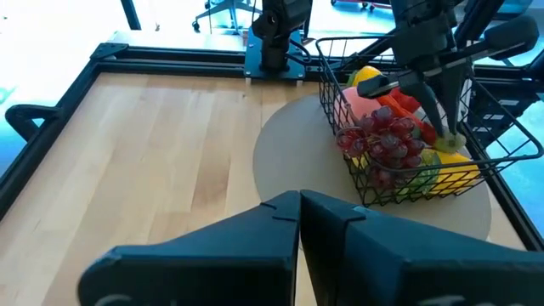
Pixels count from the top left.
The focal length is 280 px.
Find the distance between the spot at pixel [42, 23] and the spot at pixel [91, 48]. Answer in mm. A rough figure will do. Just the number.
2691
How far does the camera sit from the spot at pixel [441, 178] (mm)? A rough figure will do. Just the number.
387
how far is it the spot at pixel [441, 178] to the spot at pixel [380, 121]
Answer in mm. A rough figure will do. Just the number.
161
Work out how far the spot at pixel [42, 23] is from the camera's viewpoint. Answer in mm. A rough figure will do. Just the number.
2457
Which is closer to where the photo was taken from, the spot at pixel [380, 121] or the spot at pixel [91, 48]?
spot at pixel [380, 121]
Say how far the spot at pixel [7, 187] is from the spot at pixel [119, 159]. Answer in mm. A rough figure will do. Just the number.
142
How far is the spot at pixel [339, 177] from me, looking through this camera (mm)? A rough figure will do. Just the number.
445
